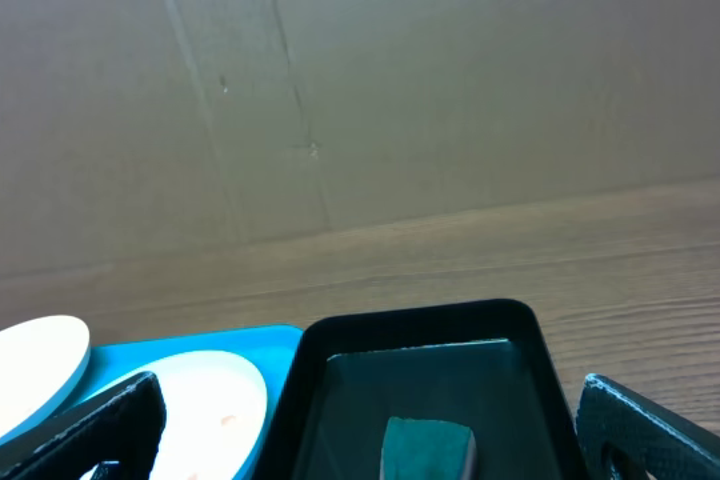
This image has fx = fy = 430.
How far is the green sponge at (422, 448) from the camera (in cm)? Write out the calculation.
Actual size ≈ 5.5 cm
Endpoints: (383, 448), (475, 448)
Size in the image = 475 − 383 = 92 px
Depth = focal length × actual size ÷ size in the image = 430 × 5.5 ÷ 92 = 25.7 cm
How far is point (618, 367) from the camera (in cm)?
31.2
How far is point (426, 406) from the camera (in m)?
0.315
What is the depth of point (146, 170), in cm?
64.7
